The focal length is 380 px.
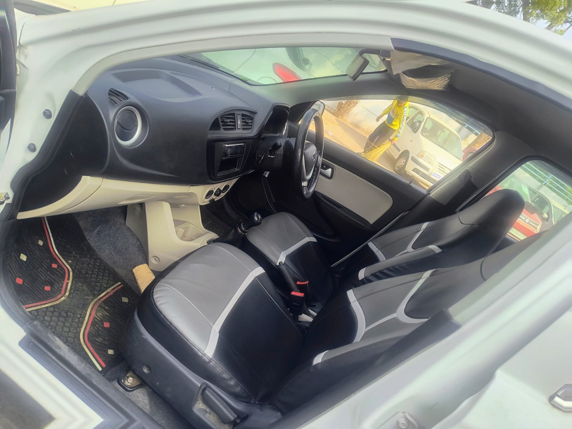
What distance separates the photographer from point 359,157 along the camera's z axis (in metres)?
2.02

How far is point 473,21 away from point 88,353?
1361 mm

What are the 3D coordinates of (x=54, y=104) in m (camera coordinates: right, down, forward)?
(-0.52, -0.25, 0.86)

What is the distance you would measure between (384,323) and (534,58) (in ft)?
2.33

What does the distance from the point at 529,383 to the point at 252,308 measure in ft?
2.86

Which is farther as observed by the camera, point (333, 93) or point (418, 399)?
point (333, 93)

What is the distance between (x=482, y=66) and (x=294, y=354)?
102 cm

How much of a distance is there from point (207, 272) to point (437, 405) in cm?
85

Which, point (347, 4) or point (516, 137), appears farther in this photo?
point (516, 137)

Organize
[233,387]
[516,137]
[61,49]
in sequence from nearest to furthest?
[61,49] → [233,387] → [516,137]

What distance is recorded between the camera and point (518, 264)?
1.99ft

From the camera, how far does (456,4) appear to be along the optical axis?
593 millimetres

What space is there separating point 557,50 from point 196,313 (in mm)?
1011

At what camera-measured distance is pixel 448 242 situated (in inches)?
52.6

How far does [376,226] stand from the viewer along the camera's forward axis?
6.65 ft

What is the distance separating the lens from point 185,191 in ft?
5.12

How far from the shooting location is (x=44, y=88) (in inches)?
32.9

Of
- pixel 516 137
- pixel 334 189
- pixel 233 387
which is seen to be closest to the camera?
pixel 233 387

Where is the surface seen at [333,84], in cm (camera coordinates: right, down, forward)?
(22, -61, 178)

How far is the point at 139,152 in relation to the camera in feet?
4.01

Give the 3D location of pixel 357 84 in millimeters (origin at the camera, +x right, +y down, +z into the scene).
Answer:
(330, -602, 1746)

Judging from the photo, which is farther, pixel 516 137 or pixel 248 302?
pixel 516 137

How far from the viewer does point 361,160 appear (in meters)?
2.01
